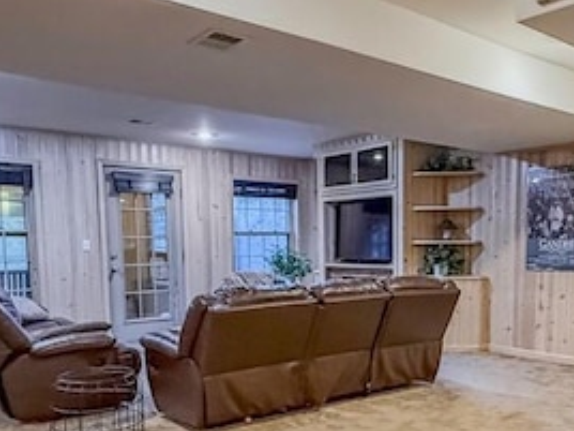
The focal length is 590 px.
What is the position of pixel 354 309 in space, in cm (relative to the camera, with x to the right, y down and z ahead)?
(48, 66, 396)

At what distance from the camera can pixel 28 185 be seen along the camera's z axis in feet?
23.0

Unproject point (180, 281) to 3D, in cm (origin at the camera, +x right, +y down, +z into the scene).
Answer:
(-133, 93, 793)

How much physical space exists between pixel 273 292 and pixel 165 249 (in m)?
4.55

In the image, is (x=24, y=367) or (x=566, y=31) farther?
(x=24, y=367)

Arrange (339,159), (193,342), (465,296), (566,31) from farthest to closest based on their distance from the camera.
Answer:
(339,159), (465,296), (193,342), (566,31)

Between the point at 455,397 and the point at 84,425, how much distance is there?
2.62 m

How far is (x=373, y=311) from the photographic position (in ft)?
13.4

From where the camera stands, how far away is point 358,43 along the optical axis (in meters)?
3.25

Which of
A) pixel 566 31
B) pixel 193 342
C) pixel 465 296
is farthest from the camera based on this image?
pixel 465 296

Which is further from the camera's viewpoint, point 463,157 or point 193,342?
point 463,157

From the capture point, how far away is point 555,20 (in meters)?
2.70

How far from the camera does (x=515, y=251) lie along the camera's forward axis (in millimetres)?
6084

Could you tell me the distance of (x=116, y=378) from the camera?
4.04 m

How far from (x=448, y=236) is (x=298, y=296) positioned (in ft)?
11.2

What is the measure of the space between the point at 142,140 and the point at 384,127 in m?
3.43

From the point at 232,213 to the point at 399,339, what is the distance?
4.38 m

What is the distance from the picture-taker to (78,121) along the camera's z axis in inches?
259

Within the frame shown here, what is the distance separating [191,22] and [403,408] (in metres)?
2.76

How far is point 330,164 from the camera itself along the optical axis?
301 inches

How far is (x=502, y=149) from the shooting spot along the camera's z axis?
20.0 feet

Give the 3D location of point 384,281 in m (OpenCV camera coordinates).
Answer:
(0.72, 0.50, 4.18)

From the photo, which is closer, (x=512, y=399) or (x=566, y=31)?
(x=566, y=31)
